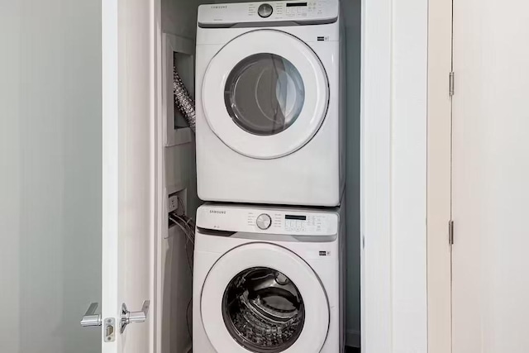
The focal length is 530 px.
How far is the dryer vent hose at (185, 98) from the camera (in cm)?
224.6
